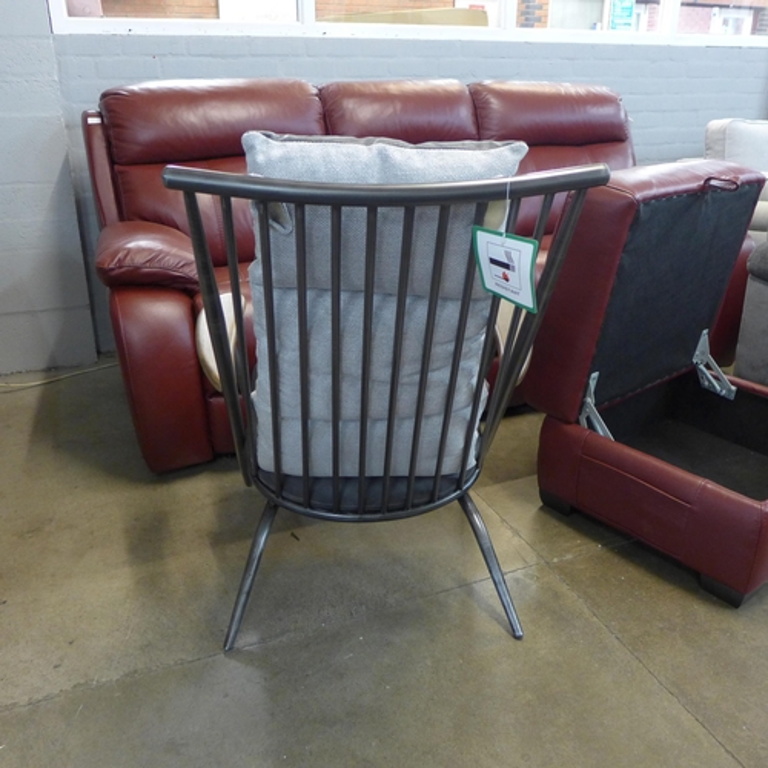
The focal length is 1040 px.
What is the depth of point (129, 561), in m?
2.426
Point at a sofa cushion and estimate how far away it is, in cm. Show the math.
Position in the image: (387, 268)
Edge pixels: (354, 473), (387, 142)
Apparent span = sqrt((387 - 354)**2 + (473 - 142)**2) = 333 px
Physical span ~ 58.4 cm
Depth = focal length * physical span / apparent span = 1040 * 58.4 / 333 = 182.4 cm
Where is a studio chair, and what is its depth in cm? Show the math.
Position in the image: (367, 344)
Edge pixels: (229, 648), (404, 188)
Apparent span = sqrt((404 - 229)**2 + (648 - 188)**2) = 492 px
Physical span ~ 89.1 cm
Depth = focal length * physical span / apparent span = 1040 * 89.1 / 492 = 188.3 cm
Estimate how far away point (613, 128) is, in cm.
390.9
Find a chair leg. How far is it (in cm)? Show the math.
Position in the image: (249, 573)
Edge pixels: (226, 650), (271, 503)
Apparent span = sqrt((271 - 226)**2 + (650 - 503)**2) = 154 px
Physical span ~ 32.1 cm
Depth = focal length * physical span / apparent span = 1040 * 32.1 / 154 = 216.8 cm
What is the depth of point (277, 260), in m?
1.784
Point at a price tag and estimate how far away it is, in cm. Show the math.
Position in the image: (507, 266)
Edge pixels: (483, 228), (535, 311)
Apparent span = sqrt((535 - 483)**2 + (311 - 228)**2) = 98 px
Physical span ~ 16.2 cm
Depth = focal length * physical span / apparent span = 1040 * 16.2 / 98 = 171.9 cm
